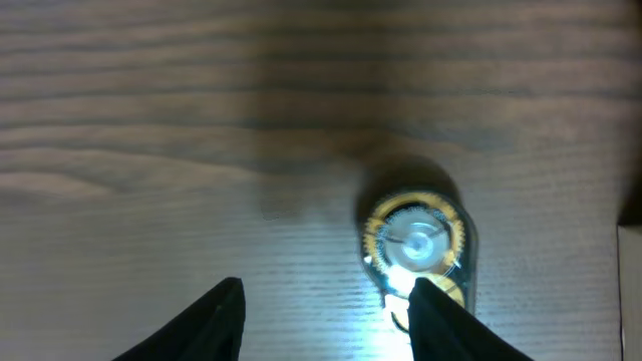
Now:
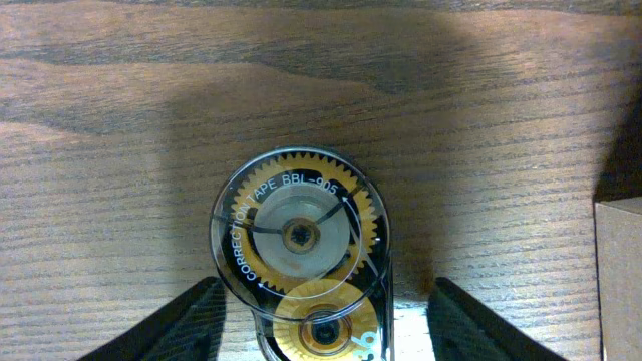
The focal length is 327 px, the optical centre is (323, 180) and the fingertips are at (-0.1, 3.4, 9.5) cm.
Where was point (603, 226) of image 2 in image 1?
[624, 244]
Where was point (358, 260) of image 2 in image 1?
[452, 263]
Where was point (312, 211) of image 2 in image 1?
[426, 230]
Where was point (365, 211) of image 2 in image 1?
[457, 233]
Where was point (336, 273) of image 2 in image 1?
[437, 270]
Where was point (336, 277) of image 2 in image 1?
[437, 273]
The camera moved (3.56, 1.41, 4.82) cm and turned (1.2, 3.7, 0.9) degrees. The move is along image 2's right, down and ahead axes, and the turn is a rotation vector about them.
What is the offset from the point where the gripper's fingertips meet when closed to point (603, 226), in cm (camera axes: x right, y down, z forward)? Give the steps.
In image 1: (624, 244)
Lens distortion: small
Corrected for the turn = (624, 244) rotated by (-1.2, -3.7, -0.9) degrees = (589, 243)
Shift in y = 243 - 226 = 17 px
Pixels from centre = 243 - 180 = 63 px
Depth = (focal length × move down - pixels from centre × move ahead) / shift = (327 × 1.41 - 63 × 4.82) / 17 = (461.07 - 303.66) / 17 = 157.41 / 17 = 9.3 cm
Right of the camera = (x - centre x) × depth / focal length = (603 - 323) × 9.3 / 327 = 8.0 cm
Down from the camera = (y - centre y) × depth / focal length = (226 - 180) × 9.3 / 327 = 1.3 cm
Offset = (right, down, depth) - fingertips = (8.0, 1.3, 9.3) - (-0.1, 3.4, 9.5) = (8.1, -2.1, -0.2) cm
Would closing now pinch that exact spot? no
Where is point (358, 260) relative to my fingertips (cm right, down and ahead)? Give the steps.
In image 1: (452, 263)
Lens distortion: small
Corrected for the turn = (452, 263) rotated by (-1.2, -3.7, -0.9) degrees = (430, 266)
Shift in x = 430 - 358 = 72 px
Pixels from centre = 430 - 323 = 107 px
Depth = (focal length × move right - pixels from centre × move ahead) / shift = (327 × 3.56 - 107 × 4.82) / 72 = (1164.12 - 515.74) / 72 = 648.38 / 72 = 9.0 cm
Right of the camera = (x - centre x) × depth / focal length = (358 - 323) × 9.0 / 327 = 1.0 cm
Down from the camera = (y - centre y) × depth / focal length = (260 - 180) × 9.0 / 327 = 2.2 cm
Offset = (right, down, depth) - fingertips = (1.0, 2.2, 9.0) - (-0.1, 3.4, 9.5) = (1.1, -1.2, -0.5) cm
Would closing now pinch that exact spot? maybe
